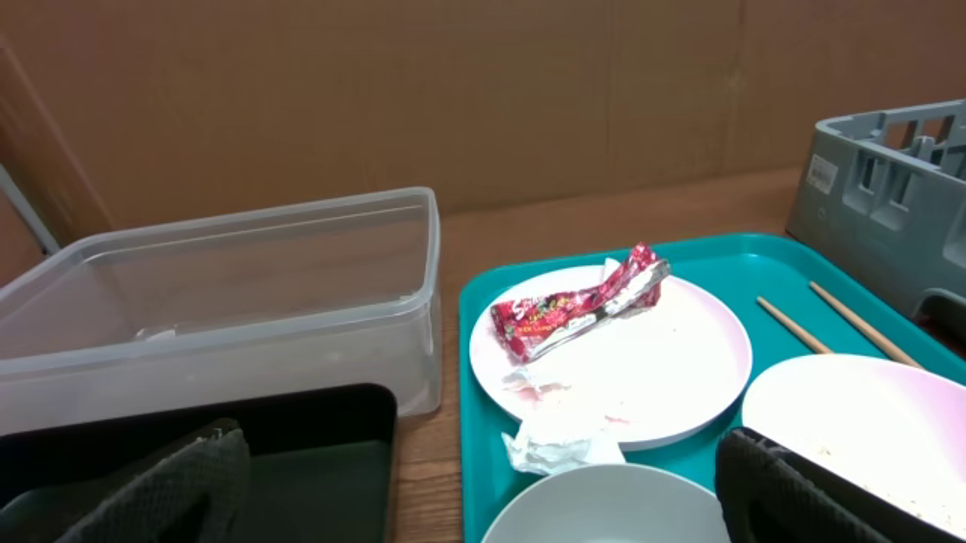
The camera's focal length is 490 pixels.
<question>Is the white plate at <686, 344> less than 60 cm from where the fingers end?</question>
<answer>Yes</answer>
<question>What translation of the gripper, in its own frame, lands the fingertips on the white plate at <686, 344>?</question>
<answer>14.2 cm right; 12.4 cm down; 21.6 cm forward</answer>
